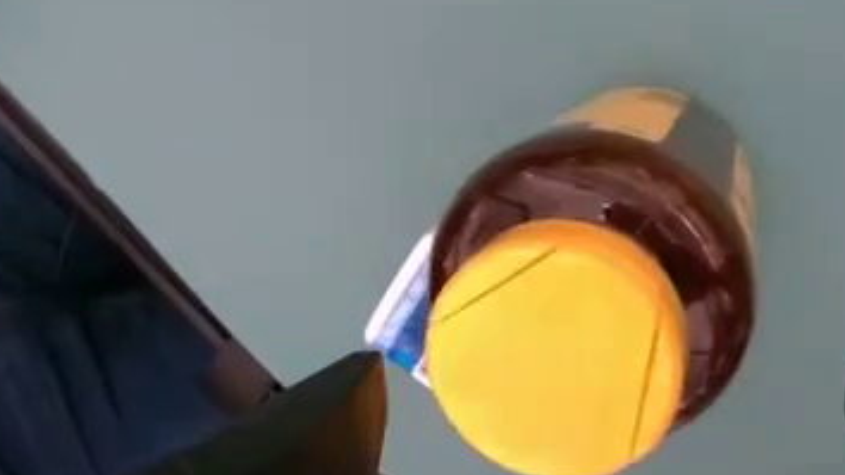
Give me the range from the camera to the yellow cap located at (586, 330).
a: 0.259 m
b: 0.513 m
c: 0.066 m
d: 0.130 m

d

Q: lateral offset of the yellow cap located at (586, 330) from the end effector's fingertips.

0.003 m to the left

